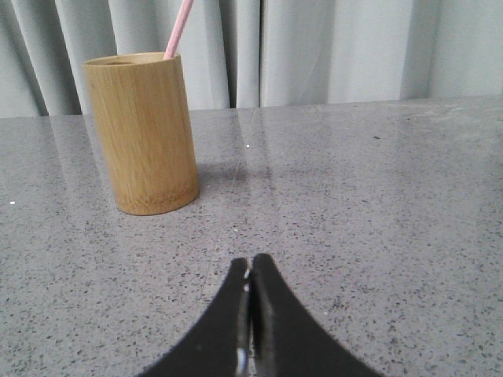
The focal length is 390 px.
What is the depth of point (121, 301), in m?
0.24
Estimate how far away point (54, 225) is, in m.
0.34
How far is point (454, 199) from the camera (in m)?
0.33
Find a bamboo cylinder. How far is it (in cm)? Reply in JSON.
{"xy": [142, 131], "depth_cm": 30.5}
